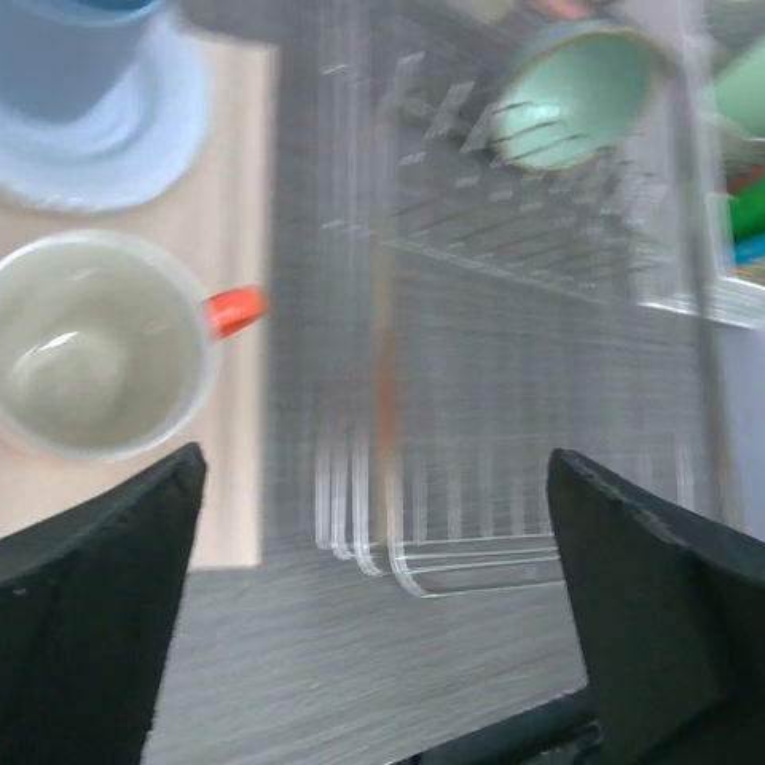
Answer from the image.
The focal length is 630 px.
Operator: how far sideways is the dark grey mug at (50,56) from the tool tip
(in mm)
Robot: 132 to the left
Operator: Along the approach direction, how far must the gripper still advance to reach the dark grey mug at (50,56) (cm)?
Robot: 17.6
